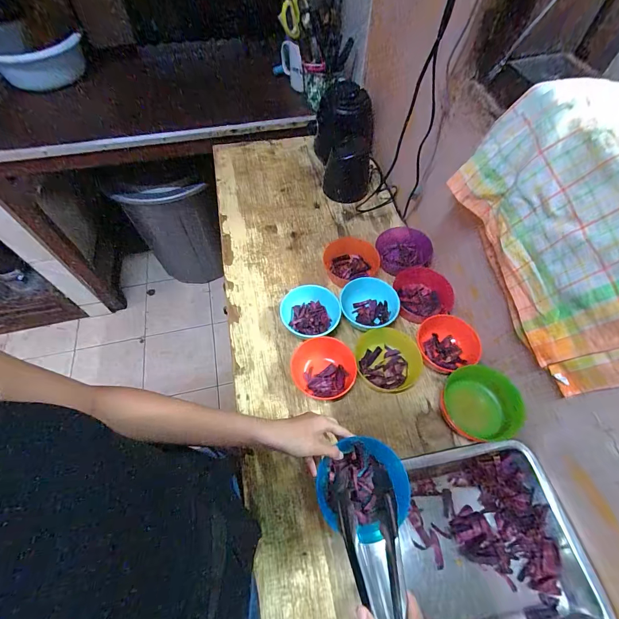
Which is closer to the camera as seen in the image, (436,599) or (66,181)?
(436,599)

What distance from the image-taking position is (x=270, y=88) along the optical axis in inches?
41.45

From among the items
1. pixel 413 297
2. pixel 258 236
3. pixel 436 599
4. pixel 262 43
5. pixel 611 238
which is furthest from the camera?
pixel 262 43

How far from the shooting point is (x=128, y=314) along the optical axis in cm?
145.1

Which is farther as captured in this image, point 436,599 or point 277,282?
point 277,282

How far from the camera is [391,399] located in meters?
0.578

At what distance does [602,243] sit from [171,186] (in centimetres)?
107.0

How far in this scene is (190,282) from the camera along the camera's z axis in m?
1.528

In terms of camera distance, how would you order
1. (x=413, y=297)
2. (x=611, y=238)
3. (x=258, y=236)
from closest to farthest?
(x=611, y=238) < (x=413, y=297) < (x=258, y=236)

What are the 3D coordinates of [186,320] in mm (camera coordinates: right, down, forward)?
(-542, 47, 1455)

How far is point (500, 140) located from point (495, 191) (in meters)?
0.063

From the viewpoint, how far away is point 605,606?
405 millimetres

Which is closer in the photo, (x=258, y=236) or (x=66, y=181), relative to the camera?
(x=258, y=236)

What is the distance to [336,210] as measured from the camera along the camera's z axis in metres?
0.805

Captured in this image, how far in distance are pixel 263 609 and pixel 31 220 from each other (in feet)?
3.897

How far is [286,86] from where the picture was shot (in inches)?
40.96

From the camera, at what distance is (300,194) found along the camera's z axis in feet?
2.729

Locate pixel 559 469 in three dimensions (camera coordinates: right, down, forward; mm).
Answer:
(349, 224, 459)

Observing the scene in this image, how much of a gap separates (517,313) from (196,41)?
41.10 inches

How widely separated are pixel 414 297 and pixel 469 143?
0.292 meters

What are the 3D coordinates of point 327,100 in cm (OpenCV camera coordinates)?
(4.5, -52.0, 81.8)

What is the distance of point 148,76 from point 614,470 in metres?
1.263

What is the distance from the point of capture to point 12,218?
0.981m
